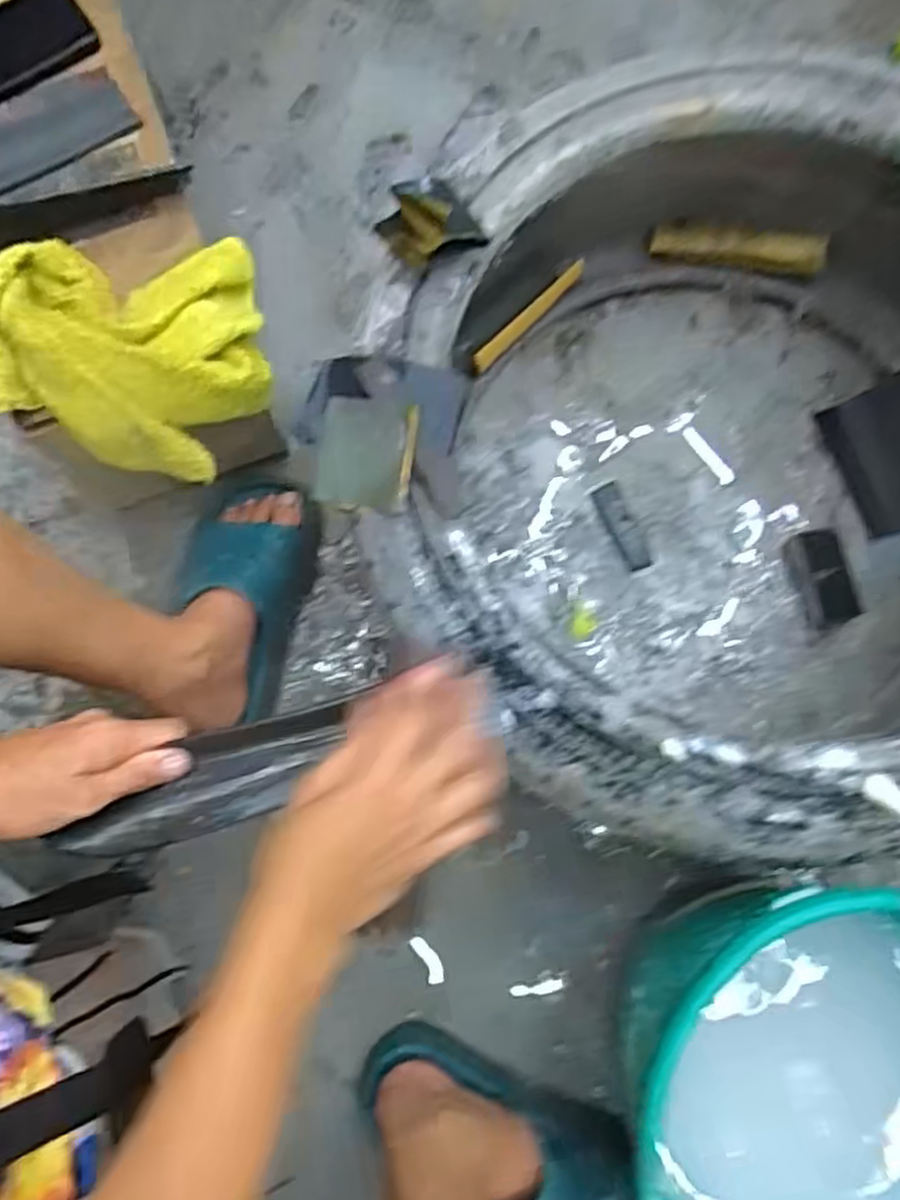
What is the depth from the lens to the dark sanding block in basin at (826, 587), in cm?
71.4
